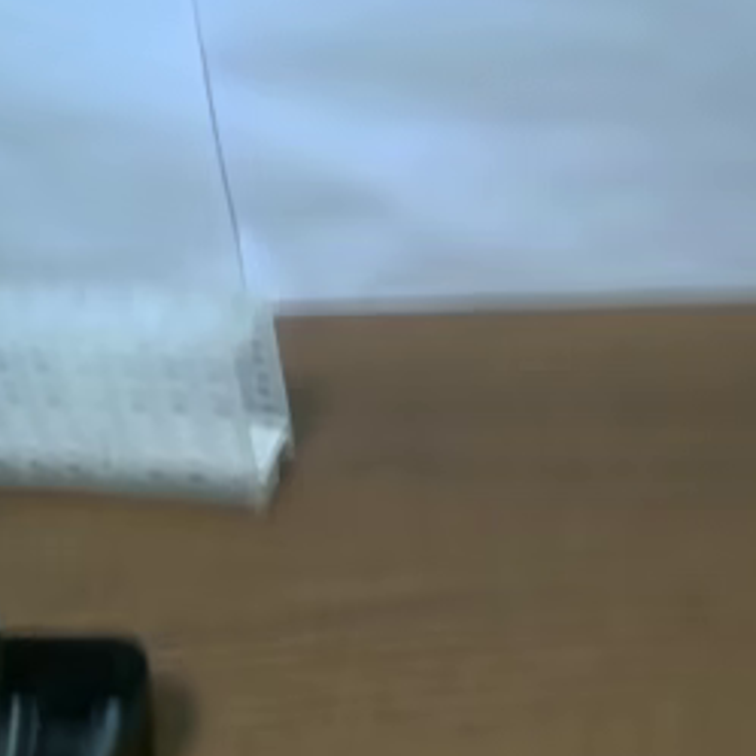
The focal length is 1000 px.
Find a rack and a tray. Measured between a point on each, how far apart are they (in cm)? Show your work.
Rack: at (95, 399), depth ≈ 48.2 cm
Tray: at (83, 715), depth ≈ 36.7 cm
Offset across the image ≈ 11.4 cm
Depth offset = 48.2 − 36.7 = 11.5 cm
Distance = √(offset across the image² + depth offset²) = √(11.4² + 11.5²) = 16.2 cm
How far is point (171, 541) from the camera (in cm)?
47.0
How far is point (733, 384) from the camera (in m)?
0.562
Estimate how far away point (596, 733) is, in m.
0.364
